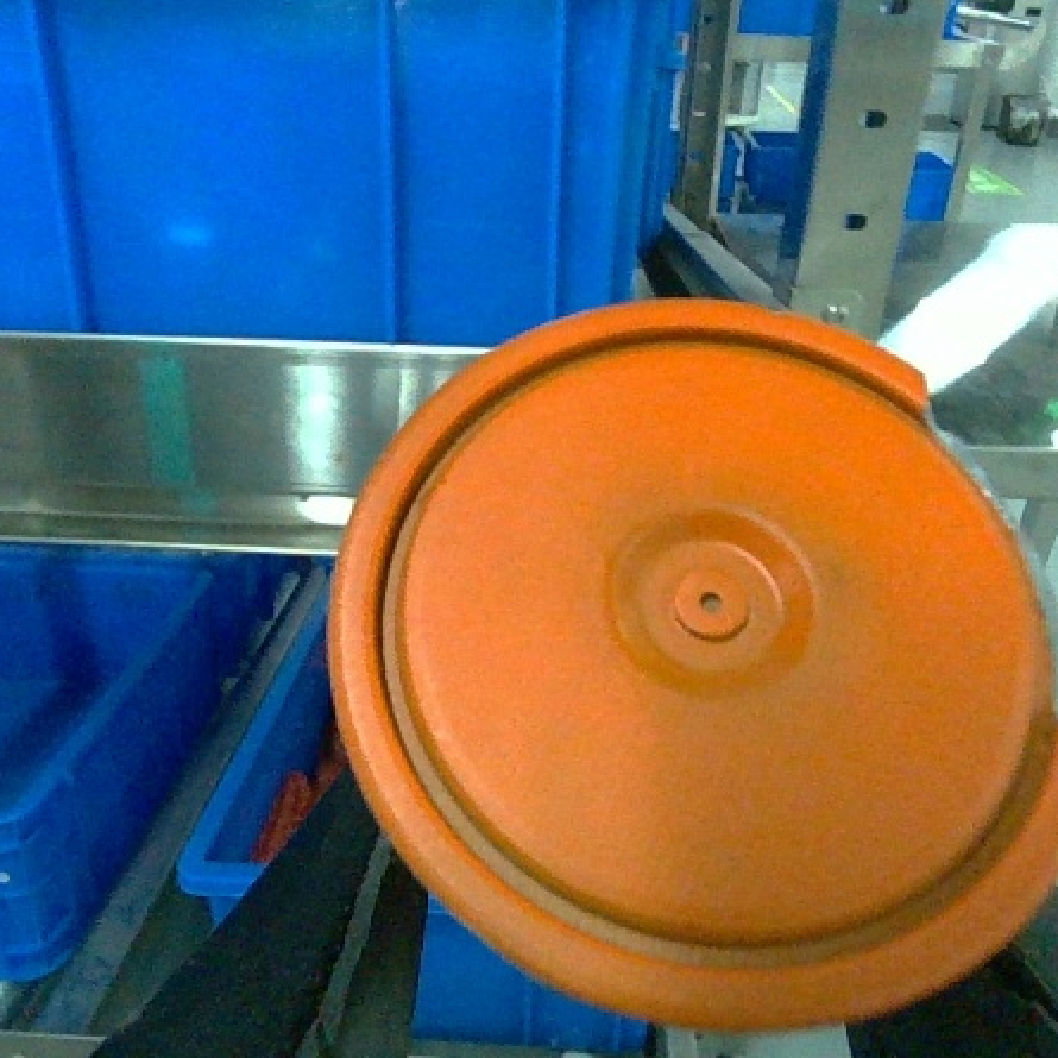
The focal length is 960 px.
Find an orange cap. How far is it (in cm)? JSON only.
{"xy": [690, 652], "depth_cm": 6.5}
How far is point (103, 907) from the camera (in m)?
0.806
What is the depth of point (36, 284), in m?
0.399
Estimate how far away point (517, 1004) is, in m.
0.698
